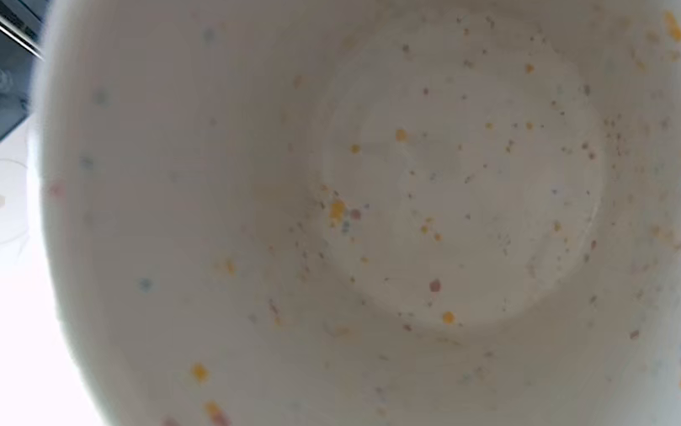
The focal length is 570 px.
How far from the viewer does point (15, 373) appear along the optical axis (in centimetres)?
83.0

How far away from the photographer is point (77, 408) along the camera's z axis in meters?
0.812

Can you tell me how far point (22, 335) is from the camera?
838 mm

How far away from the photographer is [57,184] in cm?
6.7

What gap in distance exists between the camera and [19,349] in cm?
83.5
